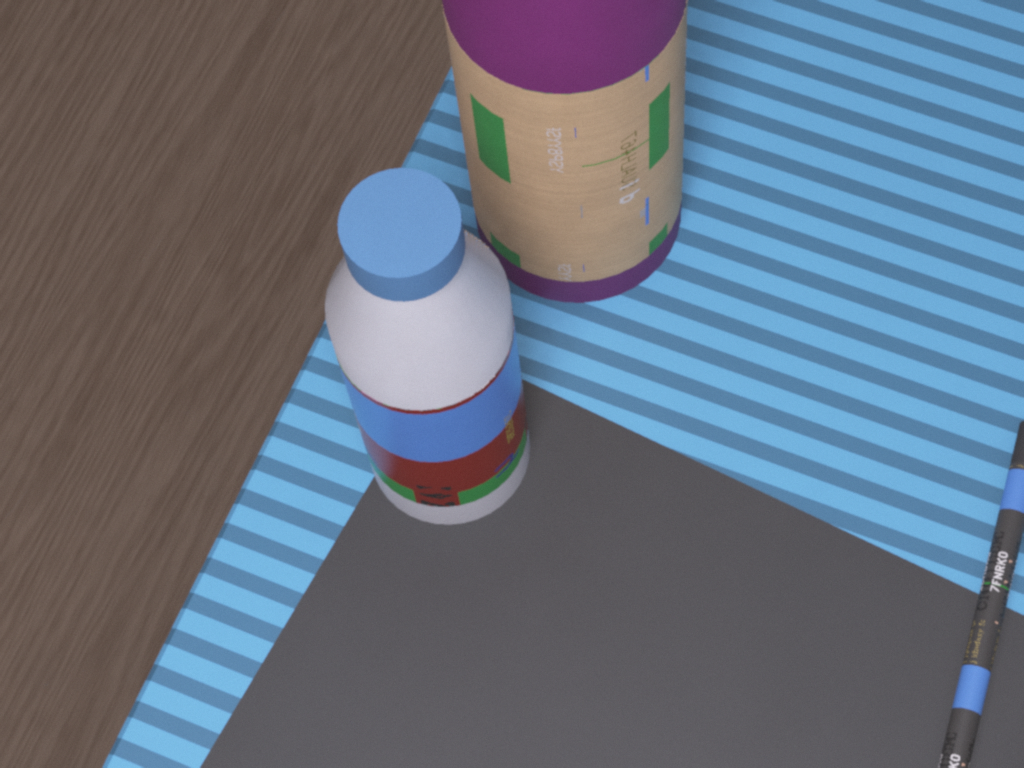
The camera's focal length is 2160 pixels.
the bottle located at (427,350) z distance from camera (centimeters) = 54.2
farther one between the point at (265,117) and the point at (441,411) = point at (265,117)
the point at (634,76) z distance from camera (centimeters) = 56.1
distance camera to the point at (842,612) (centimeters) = 62.5
